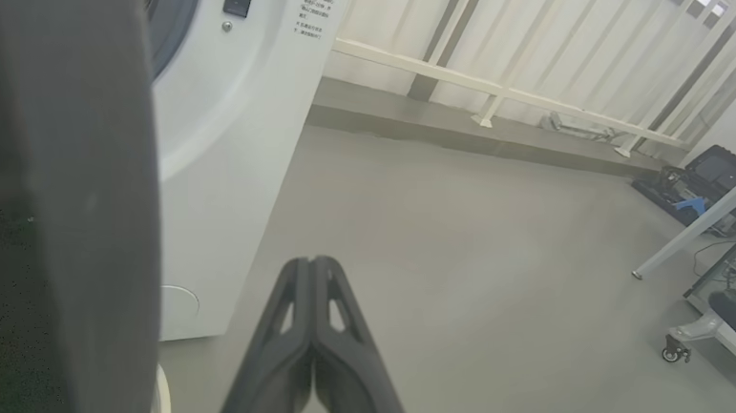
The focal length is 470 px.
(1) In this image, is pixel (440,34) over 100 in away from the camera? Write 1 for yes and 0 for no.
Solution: 0
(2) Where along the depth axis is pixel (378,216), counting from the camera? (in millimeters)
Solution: about 1185 mm
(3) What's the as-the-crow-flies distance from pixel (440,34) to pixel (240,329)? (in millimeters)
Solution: about 1359 mm
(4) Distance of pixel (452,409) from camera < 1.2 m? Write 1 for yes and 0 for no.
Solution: 1
